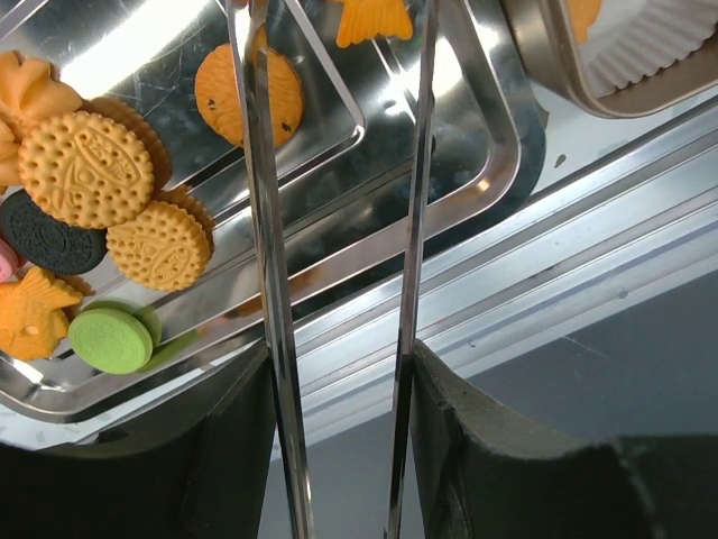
Q: Does the gap between the lens and pixel (81,109) exceed 80mm?
A: yep
Q: how far away is pixel (594,91) from the camera in this shot
I need it in millimetres. A rough figure will do.
A: 163mm
Q: does pixel (423,57) exceed 90mm in distance from the camera
A: yep
